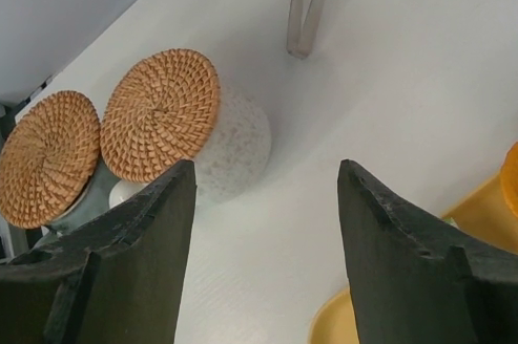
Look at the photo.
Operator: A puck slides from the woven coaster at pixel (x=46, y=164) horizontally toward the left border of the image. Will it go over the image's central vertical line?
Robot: No
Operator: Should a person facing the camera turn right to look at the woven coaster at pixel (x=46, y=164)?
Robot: Yes
